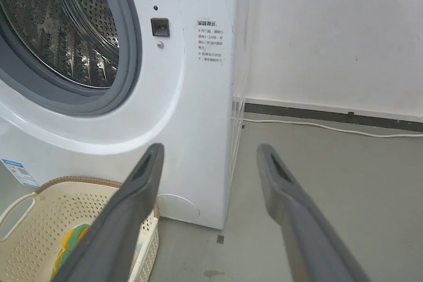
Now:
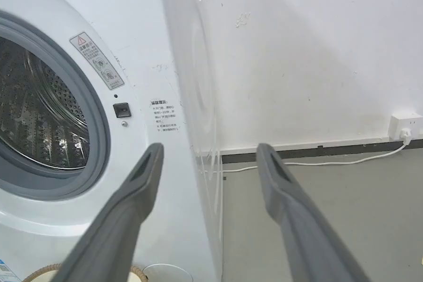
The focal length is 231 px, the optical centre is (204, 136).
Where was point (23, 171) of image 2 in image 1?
[45, 81]
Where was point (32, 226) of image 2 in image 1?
[52, 137]
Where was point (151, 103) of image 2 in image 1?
[197, 23]
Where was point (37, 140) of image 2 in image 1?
[60, 52]
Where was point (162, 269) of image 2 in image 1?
[172, 200]
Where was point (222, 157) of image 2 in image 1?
[246, 105]
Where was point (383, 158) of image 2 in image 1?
[413, 138]
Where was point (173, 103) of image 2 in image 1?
[224, 28]
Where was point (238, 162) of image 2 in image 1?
[260, 113]
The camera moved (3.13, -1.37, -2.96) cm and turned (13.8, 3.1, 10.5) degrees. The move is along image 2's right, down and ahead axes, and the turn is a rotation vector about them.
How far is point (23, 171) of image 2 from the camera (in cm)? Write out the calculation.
Match in image 1: (45, 81)
Lens distortion: small
With the camera's turn undone = (45, 81) rotated by (-13.8, -3.1, -10.5) degrees = (26, 168)
Disparity in x = 26 - 23 = 3 px, too small to triangulate
Estimated depth ≈ 48.5 cm
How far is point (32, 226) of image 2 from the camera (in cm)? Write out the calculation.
Match in image 1: (52, 137)
Lens distortion: small
With the camera's turn undone = (52, 137) rotated by (-13.8, -3.1, -10.5) degrees = (34, 227)
Disparity in x = 34 - 32 = 2 px, too small to triangulate
Estimated depth ≈ 47.9 cm
